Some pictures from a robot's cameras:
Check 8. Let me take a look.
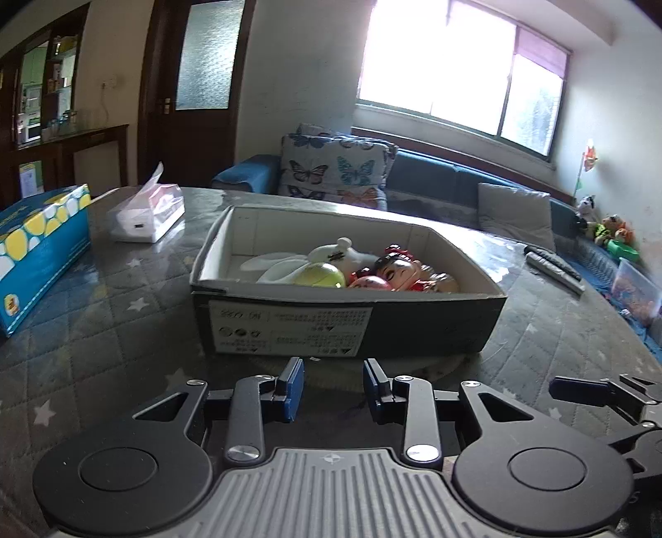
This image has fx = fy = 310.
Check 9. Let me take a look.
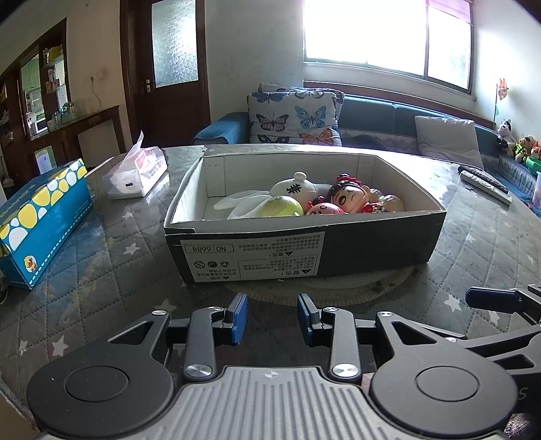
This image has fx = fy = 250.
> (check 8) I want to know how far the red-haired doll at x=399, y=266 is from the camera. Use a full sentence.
The camera's distance to the red-haired doll at x=399, y=266 comes out to 308 millimeters.
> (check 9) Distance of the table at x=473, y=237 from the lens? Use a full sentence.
The estimated depth of the table at x=473, y=237 from the camera is 294 millimeters.
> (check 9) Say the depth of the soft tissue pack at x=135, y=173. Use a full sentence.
Along the camera's viewing axis, the soft tissue pack at x=135, y=173 is 367 millimeters out.
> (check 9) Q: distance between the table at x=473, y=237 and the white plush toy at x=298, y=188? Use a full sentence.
The actual distance between the table at x=473, y=237 and the white plush toy at x=298, y=188 is close to 281 millimeters.
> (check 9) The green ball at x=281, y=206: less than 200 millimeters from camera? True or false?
False.
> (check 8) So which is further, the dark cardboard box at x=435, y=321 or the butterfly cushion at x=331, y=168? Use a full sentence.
Comparing the butterfly cushion at x=331, y=168 and the dark cardboard box at x=435, y=321, the more distant object is the butterfly cushion.
